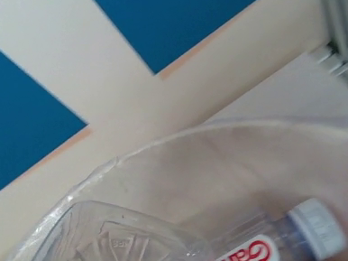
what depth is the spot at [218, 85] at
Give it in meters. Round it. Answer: 0.57 m
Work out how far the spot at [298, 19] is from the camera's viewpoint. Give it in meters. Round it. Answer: 0.54 m
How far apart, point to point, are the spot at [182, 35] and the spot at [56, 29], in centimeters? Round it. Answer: 16 cm
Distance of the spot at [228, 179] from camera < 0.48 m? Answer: Yes
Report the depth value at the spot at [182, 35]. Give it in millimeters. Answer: 495 mm
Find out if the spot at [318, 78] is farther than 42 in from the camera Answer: No
